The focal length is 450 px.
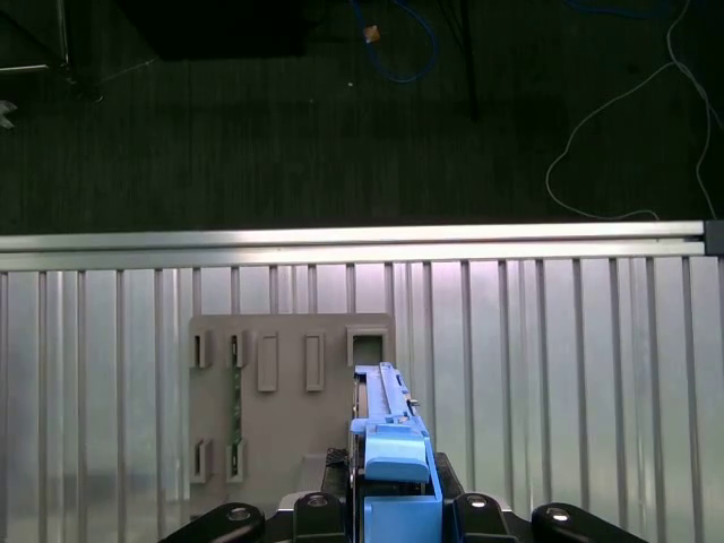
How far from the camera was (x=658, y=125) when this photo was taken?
52.63 inches

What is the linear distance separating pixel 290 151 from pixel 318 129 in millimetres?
103

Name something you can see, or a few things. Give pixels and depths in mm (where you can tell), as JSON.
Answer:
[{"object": "grey fixture", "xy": [273, 386], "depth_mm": 440}, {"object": "disk", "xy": [384, 420]}]

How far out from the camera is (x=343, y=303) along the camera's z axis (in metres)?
0.462

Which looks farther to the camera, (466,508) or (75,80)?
(75,80)

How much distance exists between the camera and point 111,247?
457 millimetres

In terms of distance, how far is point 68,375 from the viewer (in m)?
0.452

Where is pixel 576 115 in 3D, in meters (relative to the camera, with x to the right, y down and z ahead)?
(0.639, -0.483, 1.328)

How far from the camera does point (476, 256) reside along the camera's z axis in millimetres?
469

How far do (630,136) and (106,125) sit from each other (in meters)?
1.543

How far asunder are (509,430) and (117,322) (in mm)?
419

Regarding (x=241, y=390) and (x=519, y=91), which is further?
(x=519, y=91)

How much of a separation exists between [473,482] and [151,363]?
35.3 cm

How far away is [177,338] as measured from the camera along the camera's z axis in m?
0.456

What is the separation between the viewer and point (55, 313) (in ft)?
1.487

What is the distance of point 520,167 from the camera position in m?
1.311

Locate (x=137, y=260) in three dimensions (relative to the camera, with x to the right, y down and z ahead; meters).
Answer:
(-0.231, -0.017, 0.457)

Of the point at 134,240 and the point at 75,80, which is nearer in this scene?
the point at 134,240
